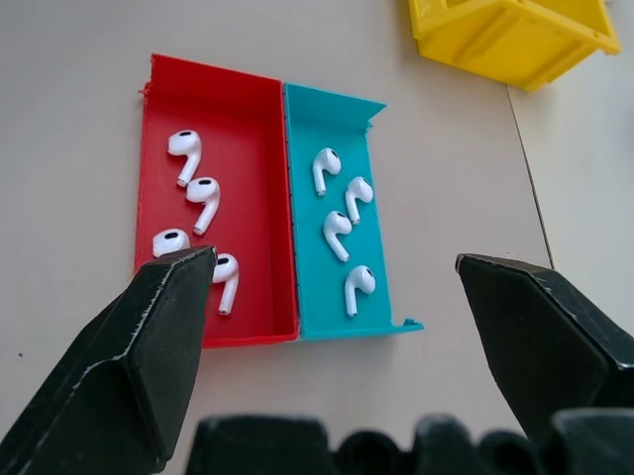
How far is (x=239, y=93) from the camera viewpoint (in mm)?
227

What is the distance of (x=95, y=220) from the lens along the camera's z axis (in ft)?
0.636

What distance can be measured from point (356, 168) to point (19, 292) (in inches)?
7.75

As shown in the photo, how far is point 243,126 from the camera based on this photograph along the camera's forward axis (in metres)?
0.240

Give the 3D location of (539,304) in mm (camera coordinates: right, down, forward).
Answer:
(41, 12, 70)

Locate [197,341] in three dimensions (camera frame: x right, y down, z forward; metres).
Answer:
(-0.026, 0.024, 0.089)

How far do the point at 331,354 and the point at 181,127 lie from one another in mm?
154

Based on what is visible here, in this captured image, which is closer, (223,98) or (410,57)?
(223,98)

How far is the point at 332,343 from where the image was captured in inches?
8.61

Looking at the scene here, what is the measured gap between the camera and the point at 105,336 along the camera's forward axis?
2.37 inches

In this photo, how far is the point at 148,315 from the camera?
64mm

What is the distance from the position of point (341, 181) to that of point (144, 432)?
8.19 inches

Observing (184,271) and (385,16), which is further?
(385,16)

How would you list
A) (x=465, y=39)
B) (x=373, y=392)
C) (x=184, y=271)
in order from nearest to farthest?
(x=184, y=271) → (x=373, y=392) → (x=465, y=39)

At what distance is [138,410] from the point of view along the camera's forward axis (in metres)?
0.062

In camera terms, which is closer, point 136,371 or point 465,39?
point 136,371

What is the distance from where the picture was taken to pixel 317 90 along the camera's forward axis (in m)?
0.236

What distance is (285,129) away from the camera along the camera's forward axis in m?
0.220

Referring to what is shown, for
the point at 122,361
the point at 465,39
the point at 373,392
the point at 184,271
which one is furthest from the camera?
the point at 465,39

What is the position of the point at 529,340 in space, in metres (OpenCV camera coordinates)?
(0.041, 0.020, 0.073)

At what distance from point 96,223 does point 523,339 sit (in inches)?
7.54

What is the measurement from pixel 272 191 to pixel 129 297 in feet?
0.524
